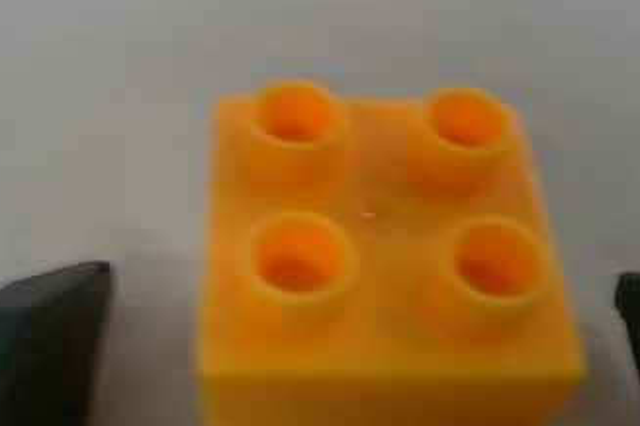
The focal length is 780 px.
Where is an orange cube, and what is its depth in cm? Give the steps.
Position in the image: (372, 303)
Edge pixels: (202, 299), (570, 299)
Apparent span = 570 − 202 = 368 px
Physical span ≈ 3.4 cm
Distance = focal length × physical span / apparent span = 780 × 3.4 / 368 = 7.2 cm
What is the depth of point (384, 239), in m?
0.078
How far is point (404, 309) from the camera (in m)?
0.072
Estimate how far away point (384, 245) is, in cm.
7.7
